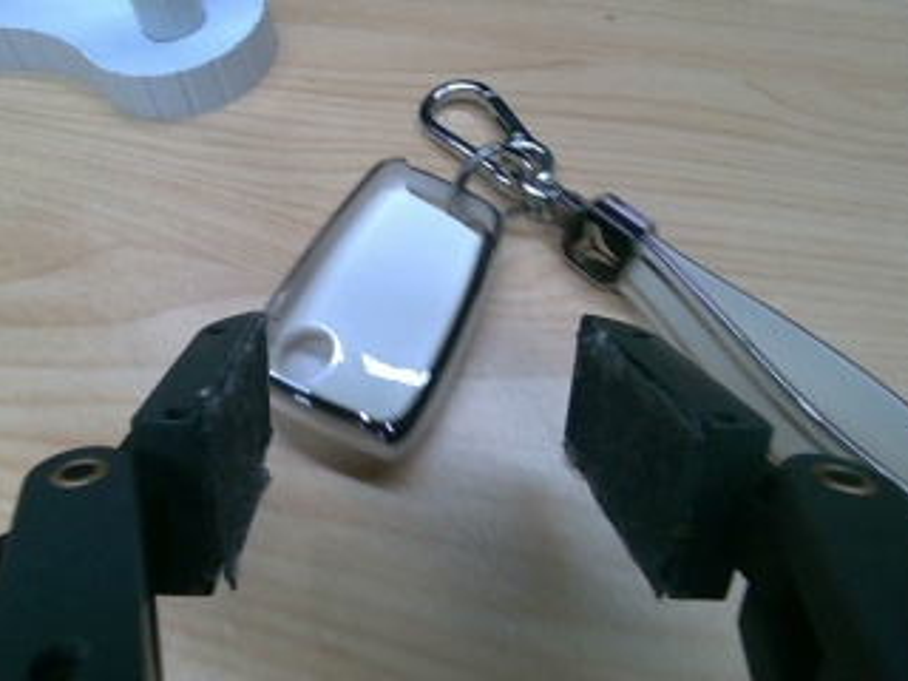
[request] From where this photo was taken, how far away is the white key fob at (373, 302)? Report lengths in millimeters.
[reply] 132
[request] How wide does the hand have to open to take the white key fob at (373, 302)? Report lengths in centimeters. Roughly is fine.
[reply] 4
